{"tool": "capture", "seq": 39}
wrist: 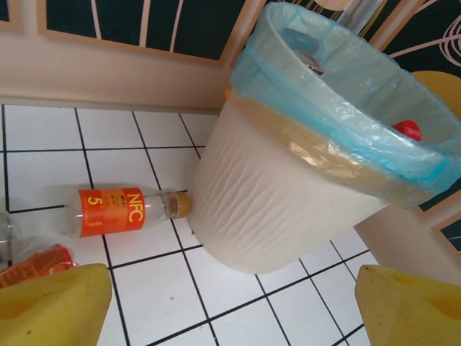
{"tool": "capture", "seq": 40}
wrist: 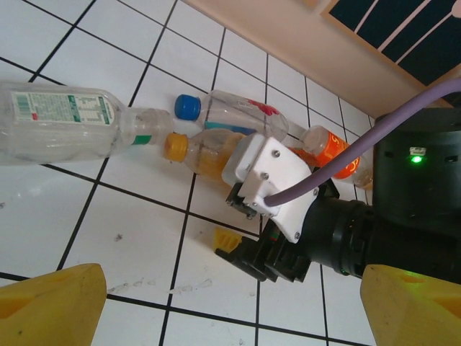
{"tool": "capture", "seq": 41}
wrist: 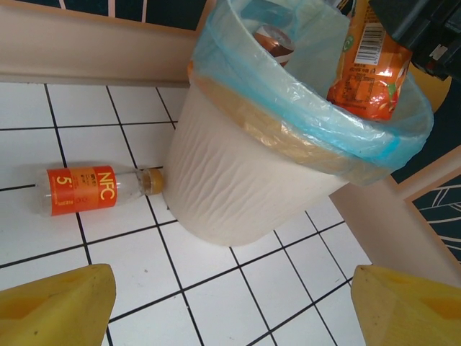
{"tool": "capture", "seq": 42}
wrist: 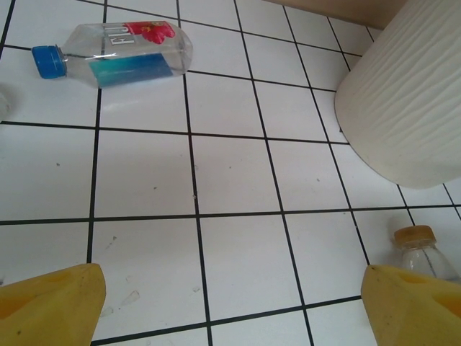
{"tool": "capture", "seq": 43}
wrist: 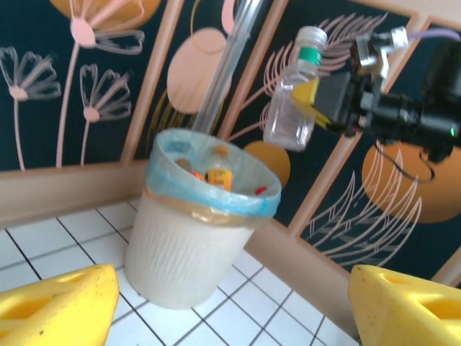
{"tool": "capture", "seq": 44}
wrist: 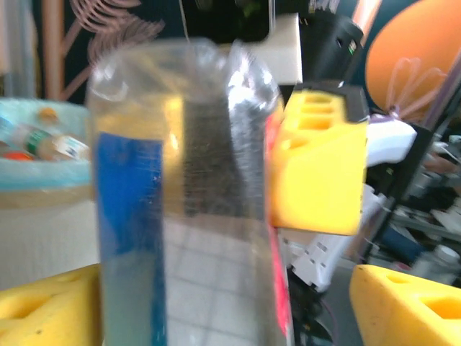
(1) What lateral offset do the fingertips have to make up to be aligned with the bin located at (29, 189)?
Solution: Left by 247 mm.
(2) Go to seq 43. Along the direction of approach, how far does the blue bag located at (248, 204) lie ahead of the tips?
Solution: 326 mm.
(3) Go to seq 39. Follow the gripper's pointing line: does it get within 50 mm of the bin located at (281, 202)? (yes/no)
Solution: No.
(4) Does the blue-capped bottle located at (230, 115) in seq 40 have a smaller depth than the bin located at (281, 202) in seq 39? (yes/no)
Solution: No.
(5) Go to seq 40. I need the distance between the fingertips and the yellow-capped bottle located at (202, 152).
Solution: 213 mm.
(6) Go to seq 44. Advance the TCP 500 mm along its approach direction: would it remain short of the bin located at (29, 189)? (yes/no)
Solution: No.
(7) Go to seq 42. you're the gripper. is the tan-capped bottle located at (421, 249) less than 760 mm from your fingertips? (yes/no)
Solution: Yes.
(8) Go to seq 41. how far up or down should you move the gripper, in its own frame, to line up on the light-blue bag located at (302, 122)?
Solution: Up by 9 mm.
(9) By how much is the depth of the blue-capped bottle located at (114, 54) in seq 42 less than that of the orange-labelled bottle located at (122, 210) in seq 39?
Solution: 48 mm.
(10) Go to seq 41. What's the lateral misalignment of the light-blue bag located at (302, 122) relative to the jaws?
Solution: Right by 56 mm.
